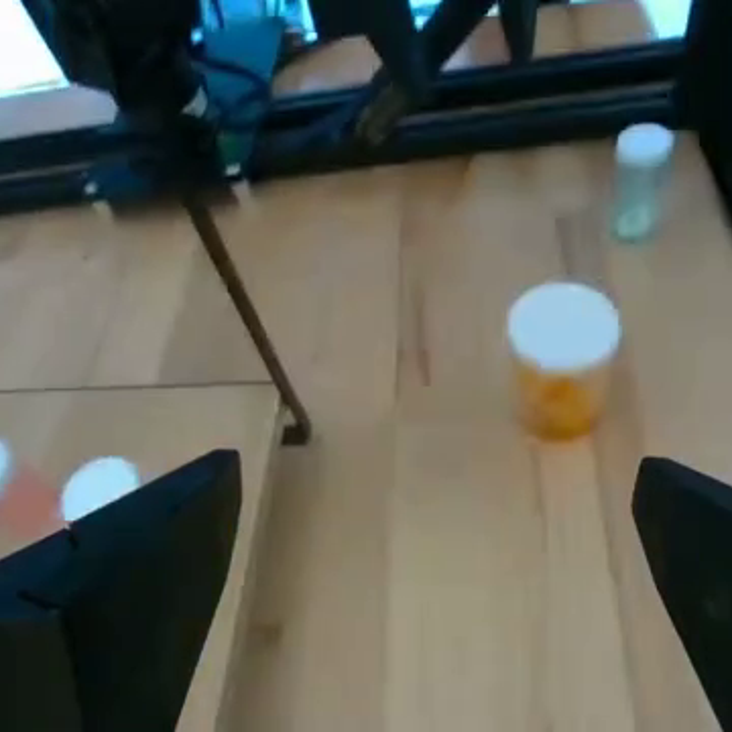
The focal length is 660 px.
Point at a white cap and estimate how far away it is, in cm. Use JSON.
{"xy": [562, 356], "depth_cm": 26.5}
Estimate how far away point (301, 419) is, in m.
0.329
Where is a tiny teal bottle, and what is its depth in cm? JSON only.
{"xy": [639, 173], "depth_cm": 33.8}
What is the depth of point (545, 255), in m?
0.384
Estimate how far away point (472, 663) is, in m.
0.264
